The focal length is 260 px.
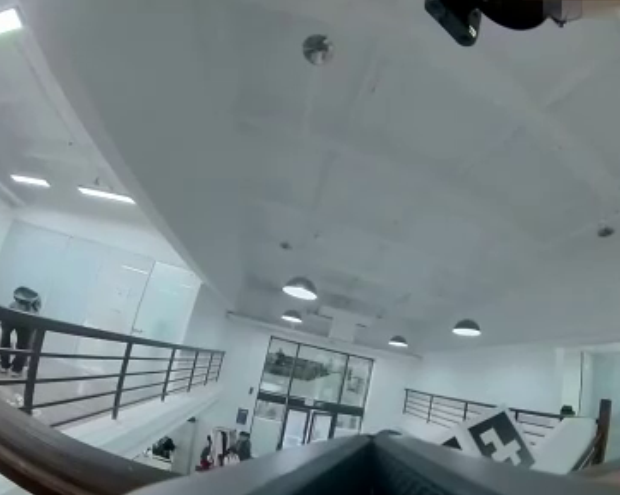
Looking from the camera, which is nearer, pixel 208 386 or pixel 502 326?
pixel 502 326

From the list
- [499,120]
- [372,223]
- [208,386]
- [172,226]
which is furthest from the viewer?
[208,386]

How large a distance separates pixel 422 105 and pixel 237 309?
622.8 cm

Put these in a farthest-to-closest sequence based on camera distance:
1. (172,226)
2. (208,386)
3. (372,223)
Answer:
(208,386) > (372,223) > (172,226)

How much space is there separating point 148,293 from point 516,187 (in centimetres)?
559.0

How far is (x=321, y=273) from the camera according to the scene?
5.83m

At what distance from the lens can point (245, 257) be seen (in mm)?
6205

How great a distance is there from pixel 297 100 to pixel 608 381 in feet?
21.43

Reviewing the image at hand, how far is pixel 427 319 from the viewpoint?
6.36m

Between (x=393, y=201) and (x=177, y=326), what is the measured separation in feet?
12.77

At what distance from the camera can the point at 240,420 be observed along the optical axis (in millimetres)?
5855

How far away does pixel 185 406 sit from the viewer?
3.51 m

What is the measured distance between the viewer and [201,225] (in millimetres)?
3322

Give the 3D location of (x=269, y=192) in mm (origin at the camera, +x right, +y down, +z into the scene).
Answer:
(-591, -804, 3957)

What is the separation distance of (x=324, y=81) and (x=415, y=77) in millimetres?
785

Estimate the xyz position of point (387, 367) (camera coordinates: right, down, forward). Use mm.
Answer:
(2281, 3590, 6950)

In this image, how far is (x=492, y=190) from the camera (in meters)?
2.55

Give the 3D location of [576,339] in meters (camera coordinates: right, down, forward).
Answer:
(3.821, 1.132, 2.342)

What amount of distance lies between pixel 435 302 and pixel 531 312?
2.25 meters

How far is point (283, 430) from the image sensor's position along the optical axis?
605.6 cm

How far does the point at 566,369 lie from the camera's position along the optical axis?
9.128ft

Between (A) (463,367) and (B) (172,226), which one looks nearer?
(B) (172,226)

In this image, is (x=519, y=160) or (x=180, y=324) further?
(x=180, y=324)
